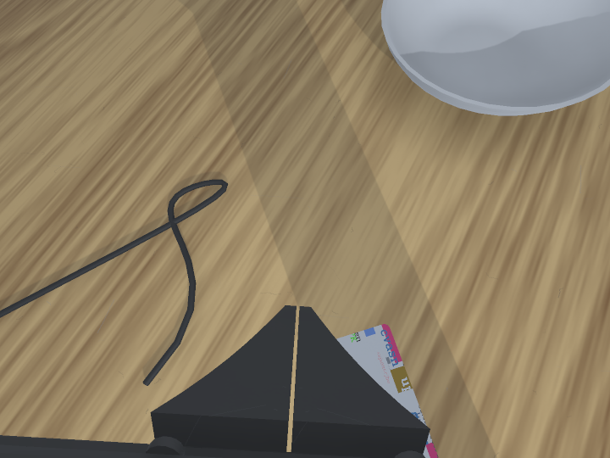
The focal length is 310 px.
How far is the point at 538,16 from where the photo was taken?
0.827 feet

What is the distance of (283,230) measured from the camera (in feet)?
0.702

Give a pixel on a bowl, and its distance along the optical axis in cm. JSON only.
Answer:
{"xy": [502, 51], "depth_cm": 25.1}

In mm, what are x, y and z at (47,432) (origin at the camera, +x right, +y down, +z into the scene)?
(-148, 117, 180)

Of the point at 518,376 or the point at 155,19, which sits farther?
the point at 155,19

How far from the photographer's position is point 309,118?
0.806 ft

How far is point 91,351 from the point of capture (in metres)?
0.195

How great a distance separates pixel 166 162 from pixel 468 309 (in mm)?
233

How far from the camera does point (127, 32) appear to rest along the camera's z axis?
0.967 feet

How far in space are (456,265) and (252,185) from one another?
148 millimetres

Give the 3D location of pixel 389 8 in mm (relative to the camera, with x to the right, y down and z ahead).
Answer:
(64, -167, 236)

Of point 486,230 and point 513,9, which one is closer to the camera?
point 486,230

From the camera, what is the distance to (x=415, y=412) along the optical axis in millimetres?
171

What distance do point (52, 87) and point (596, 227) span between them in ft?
1.427

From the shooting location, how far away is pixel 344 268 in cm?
20.2

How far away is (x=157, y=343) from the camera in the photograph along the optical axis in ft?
0.635

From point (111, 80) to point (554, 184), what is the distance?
1.179 ft

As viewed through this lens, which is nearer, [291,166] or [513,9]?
[291,166]
